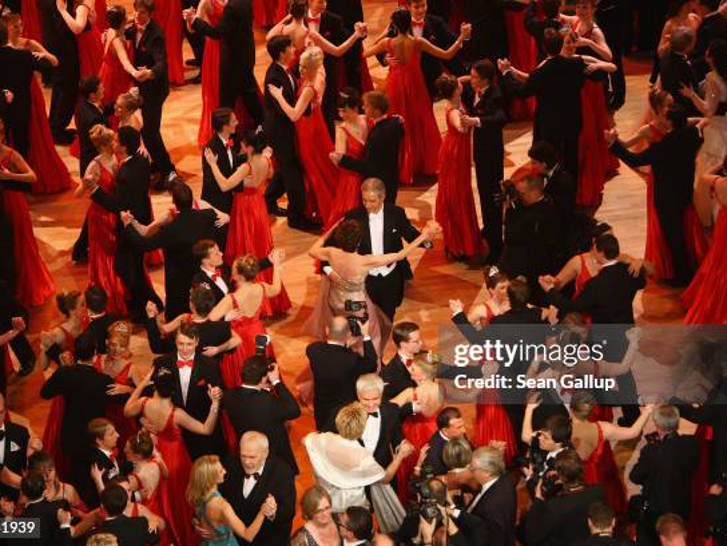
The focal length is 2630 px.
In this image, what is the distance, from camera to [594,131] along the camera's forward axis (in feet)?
66.3

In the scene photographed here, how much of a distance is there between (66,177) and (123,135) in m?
4.53

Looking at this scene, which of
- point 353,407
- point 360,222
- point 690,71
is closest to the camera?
point 353,407

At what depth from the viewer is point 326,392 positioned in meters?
14.0

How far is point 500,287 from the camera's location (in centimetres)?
1428

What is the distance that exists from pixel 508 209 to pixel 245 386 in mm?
3317

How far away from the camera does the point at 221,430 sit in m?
14.1

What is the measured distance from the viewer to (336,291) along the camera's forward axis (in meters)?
15.7

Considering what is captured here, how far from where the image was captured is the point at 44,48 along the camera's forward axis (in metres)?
22.6

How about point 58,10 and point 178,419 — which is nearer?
point 178,419

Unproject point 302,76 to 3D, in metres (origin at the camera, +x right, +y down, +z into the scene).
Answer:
(-0.43, -1.39, 18.73)

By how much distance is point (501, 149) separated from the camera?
18.2m

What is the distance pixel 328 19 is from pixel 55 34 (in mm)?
2799

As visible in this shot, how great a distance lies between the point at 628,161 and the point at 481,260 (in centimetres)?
178

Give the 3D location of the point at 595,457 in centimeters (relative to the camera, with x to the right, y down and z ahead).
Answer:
(119, 94, 1345)

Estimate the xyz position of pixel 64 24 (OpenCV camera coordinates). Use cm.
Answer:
(-251, -208, 2207)

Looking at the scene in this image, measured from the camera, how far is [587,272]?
1510 cm

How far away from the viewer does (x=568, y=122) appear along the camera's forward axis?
19.0 meters

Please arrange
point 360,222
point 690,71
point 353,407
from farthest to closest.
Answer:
point 690,71, point 360,222, point 353,407

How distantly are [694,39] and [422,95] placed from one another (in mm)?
2267

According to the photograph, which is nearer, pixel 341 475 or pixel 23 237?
pixel 341 475

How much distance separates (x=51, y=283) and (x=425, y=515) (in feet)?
23.9
